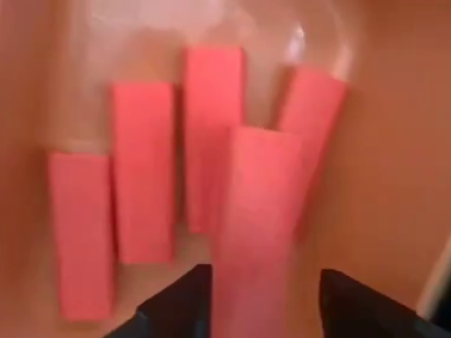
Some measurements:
Input: What is the lateral distance, with direction, from the gripper tips to the orange tray seen at <416, 136>?
Options: right by 5.1 cm | left by 5.1 cm
Output: right by 5.1 cm
Input: How far should the end effector advance along its axis to be level with the orange tray seen at <416, 136>?
Options: 2.9 cm | 6.1 cm | 4.2 cm
Output: 2.9 cm
